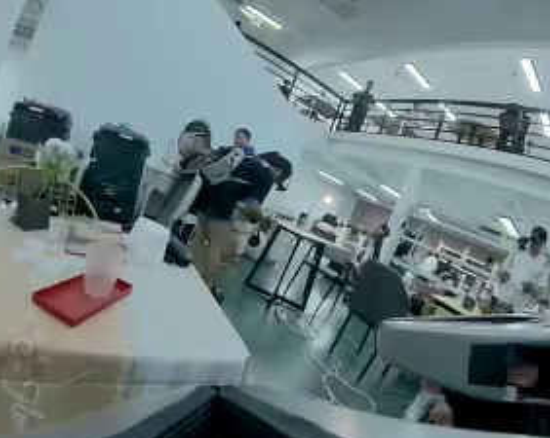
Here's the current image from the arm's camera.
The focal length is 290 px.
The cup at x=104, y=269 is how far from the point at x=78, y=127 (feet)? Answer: Approximately 10.3 feet.
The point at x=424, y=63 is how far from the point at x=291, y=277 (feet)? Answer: Approximately 15.9 feet.
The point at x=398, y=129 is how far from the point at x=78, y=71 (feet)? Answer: Approximately 18.0 feet.
